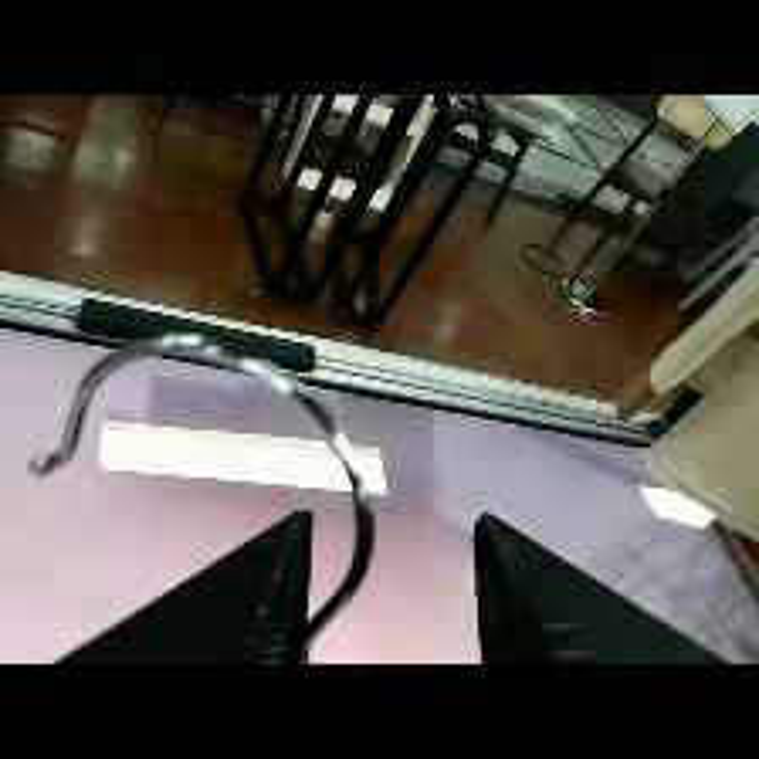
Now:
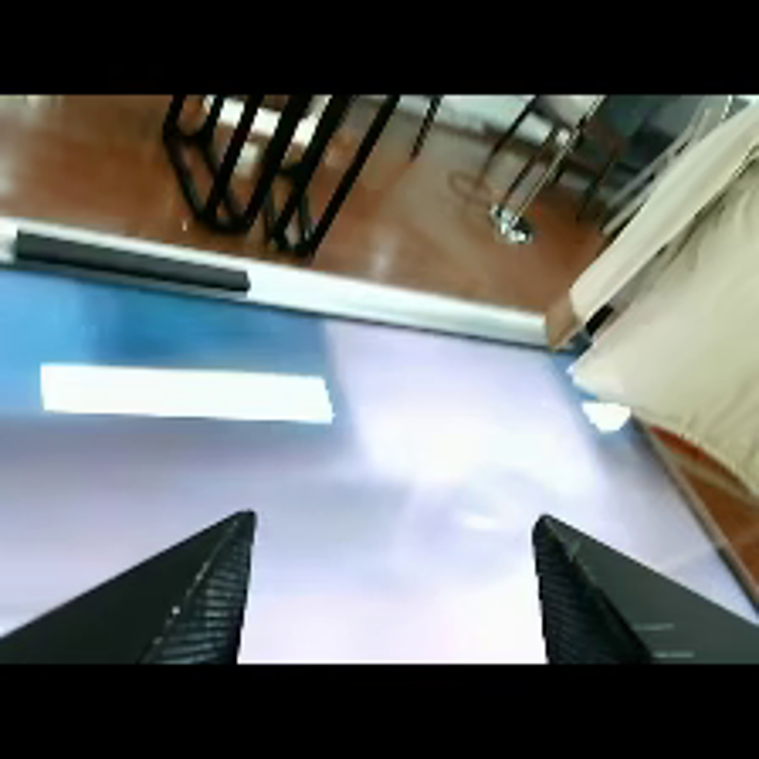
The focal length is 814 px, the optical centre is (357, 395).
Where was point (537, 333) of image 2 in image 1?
[614, 418]
